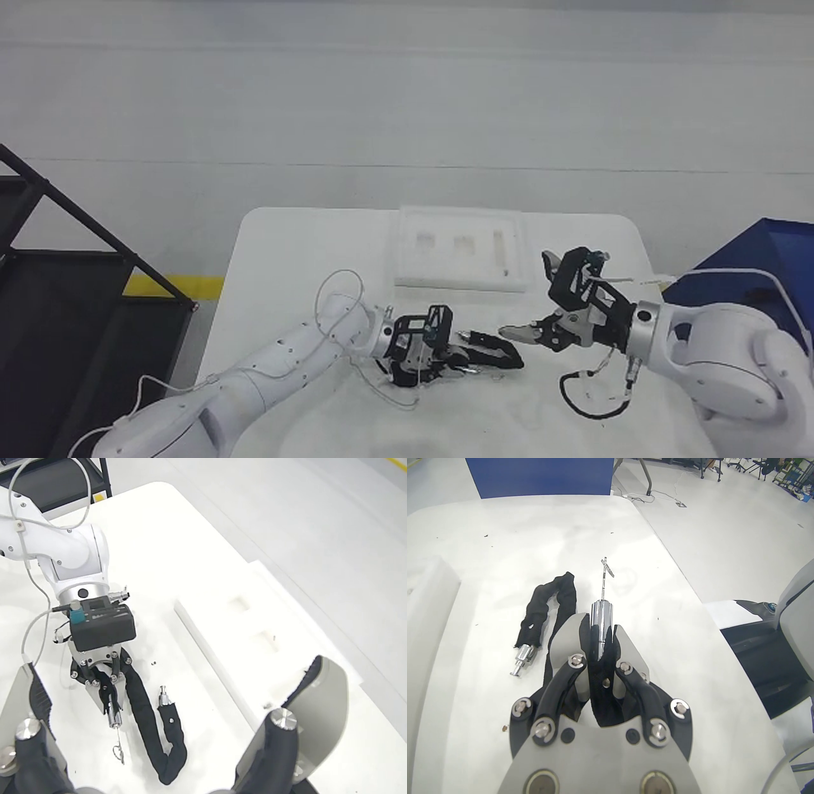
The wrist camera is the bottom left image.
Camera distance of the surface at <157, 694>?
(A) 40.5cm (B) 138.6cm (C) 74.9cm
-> A
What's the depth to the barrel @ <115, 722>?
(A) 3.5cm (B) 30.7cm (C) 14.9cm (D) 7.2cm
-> B
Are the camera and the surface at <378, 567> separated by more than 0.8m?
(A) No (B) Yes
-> B
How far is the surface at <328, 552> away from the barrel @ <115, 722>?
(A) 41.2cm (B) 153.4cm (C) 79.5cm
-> B
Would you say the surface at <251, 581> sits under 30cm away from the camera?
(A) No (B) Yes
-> A
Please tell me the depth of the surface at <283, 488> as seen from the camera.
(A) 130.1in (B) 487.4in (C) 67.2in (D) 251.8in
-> C
